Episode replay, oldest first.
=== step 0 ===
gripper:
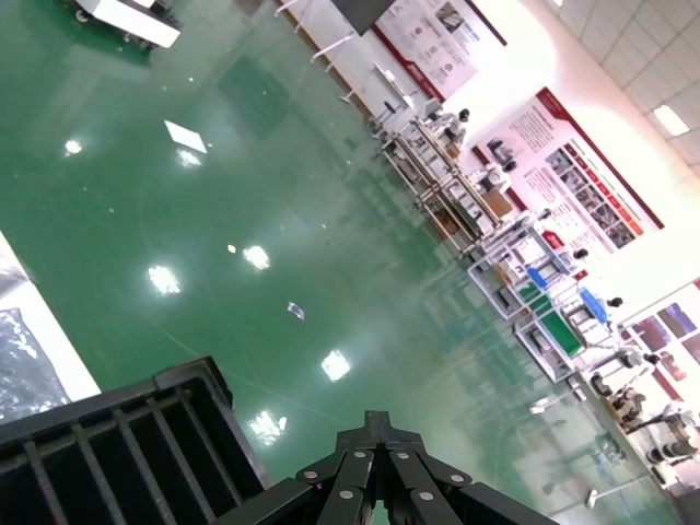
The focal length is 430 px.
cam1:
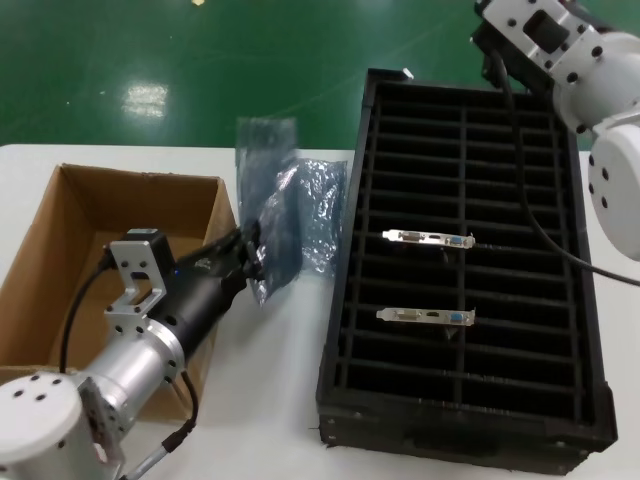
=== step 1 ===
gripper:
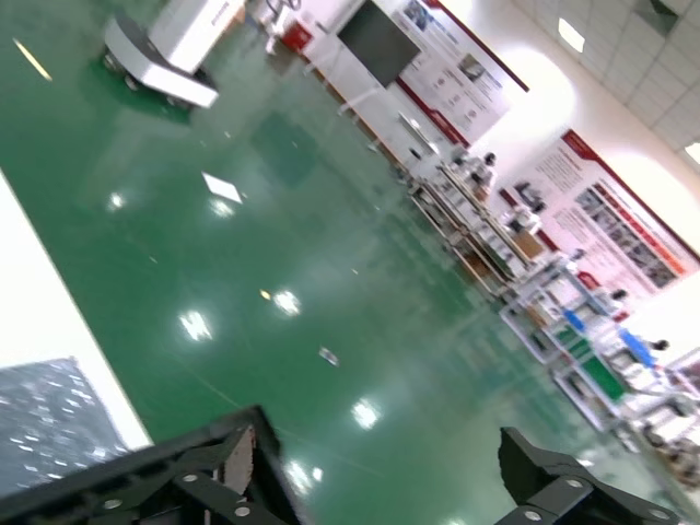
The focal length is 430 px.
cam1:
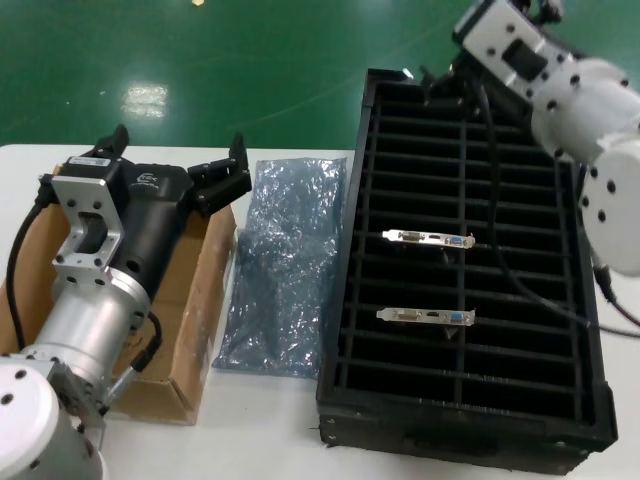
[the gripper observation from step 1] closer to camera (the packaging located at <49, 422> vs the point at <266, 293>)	The packaging located at <49, 422>.
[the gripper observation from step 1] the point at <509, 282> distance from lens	5.93 metres.
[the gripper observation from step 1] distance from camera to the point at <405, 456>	2.27 metres.
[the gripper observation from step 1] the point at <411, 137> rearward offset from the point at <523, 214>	0.93 metres.
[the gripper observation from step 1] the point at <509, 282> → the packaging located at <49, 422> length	6.02 metres.
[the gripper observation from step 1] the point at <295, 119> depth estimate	5.10 metres.
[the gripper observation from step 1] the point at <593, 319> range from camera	5.64 metres.
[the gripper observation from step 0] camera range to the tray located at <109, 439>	0.40 metres.
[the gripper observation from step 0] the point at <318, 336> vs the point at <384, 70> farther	The point at <384, 70>.
